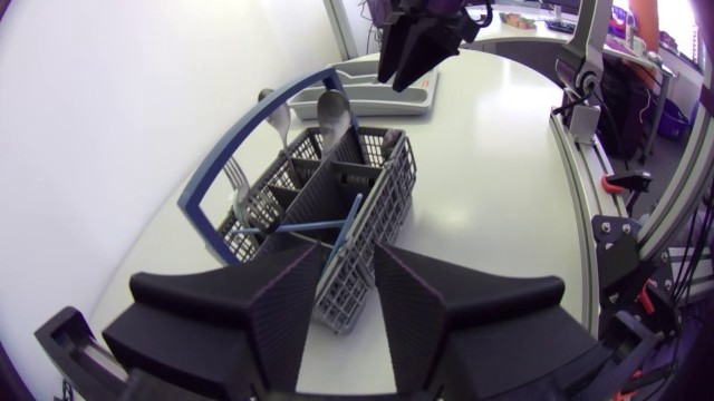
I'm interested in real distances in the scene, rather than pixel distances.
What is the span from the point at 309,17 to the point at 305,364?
1.320 metres

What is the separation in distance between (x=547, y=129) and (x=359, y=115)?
41.6cm

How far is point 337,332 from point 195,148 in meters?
0.671

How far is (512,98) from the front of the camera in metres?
0.477

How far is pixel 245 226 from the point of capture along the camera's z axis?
24.8 cm

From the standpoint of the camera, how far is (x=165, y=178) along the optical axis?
584mm

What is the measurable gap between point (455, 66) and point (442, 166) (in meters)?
0.470

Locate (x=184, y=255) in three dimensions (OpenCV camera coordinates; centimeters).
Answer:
(-31.4, 14.4, 40.4)

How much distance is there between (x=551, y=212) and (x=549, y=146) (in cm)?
15.6

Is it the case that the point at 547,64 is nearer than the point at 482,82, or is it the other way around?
the point at 482,82

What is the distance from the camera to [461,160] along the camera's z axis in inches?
15.23

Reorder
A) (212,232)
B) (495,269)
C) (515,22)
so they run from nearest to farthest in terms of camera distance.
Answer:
(212,232) → (495,269) → (515,22)

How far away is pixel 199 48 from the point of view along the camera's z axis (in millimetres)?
609

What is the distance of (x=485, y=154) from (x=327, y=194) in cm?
27.8

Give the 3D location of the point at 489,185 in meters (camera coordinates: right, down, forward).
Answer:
(0.213, 0.005, 0.336)

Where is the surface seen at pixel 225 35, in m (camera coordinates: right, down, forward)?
(-0.410, -0.500, 0.685)

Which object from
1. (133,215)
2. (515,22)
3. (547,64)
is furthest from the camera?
(547,64)

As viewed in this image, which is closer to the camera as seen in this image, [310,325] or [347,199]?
[310,325]

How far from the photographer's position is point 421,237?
313 millimetres

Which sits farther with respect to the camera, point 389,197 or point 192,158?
point 192,158

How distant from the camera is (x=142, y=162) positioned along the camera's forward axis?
0.513 meters

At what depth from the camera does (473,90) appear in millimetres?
537

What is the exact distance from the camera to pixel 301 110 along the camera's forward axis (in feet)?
2.012
